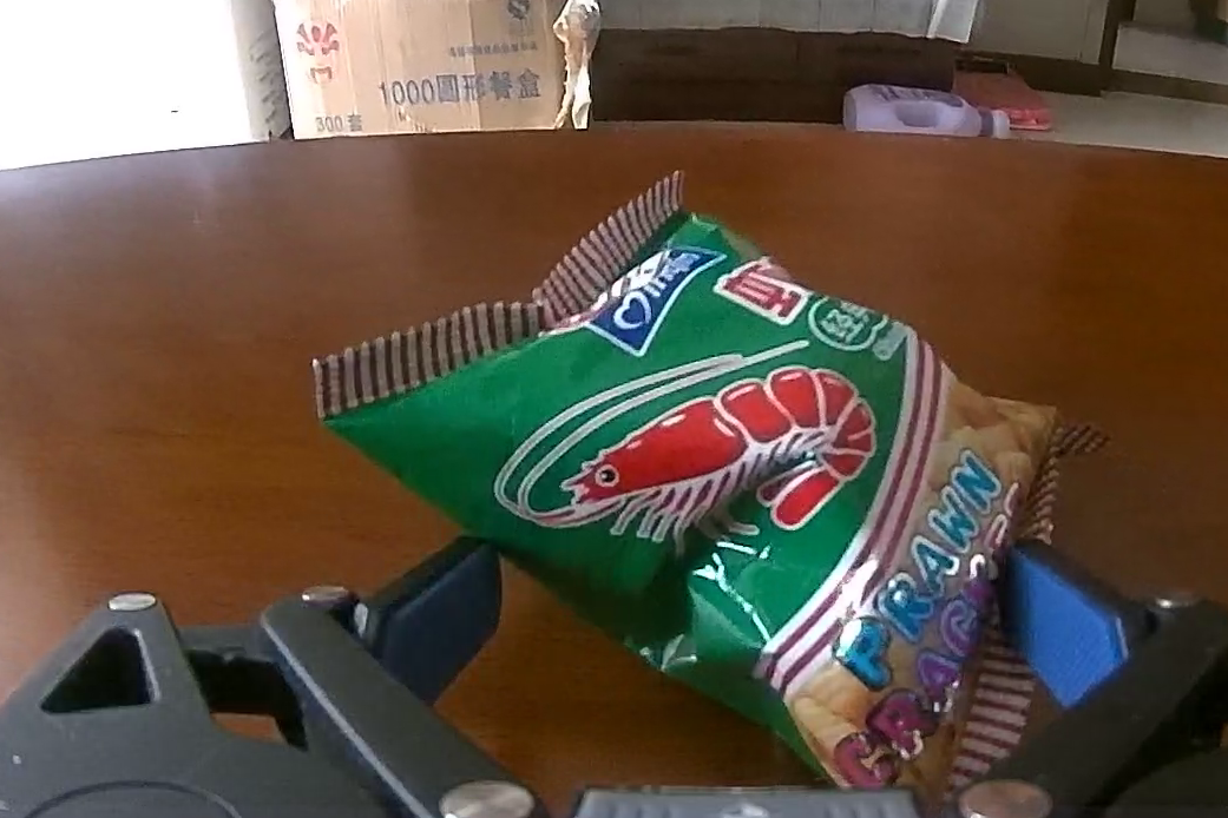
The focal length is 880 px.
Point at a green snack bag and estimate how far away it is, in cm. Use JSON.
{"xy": [734, 464], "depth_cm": 12.2}
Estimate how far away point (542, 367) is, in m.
0.125
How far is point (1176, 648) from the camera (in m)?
0.083
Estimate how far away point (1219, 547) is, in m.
0.195
